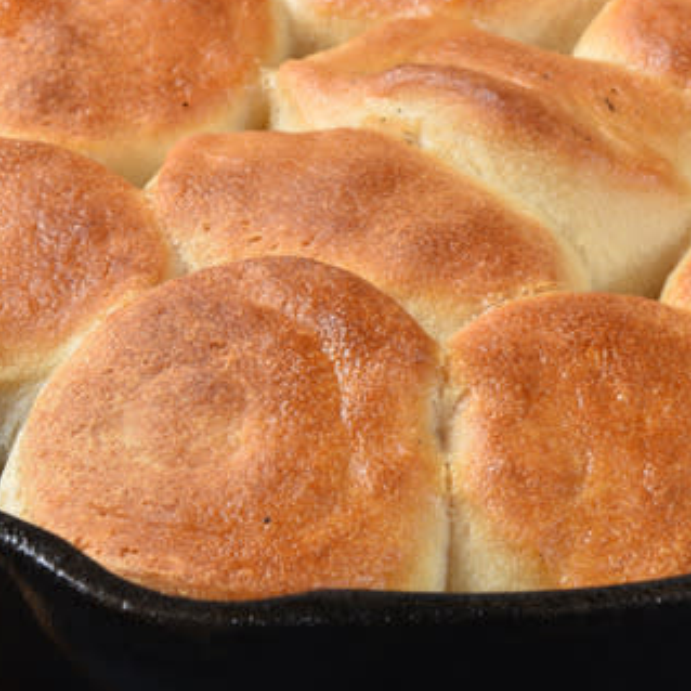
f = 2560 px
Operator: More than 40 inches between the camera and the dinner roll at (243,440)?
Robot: No
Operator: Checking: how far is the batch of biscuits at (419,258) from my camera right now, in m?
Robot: Depth: 0.437 meters.
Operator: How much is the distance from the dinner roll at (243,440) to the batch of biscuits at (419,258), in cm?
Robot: That's roughly 5.3 centimeters.
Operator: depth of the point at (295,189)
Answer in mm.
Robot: 447 millimeters or so.
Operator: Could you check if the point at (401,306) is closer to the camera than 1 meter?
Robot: Yes
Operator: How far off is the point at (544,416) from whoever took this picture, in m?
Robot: Its depth is about 0.411 meters.
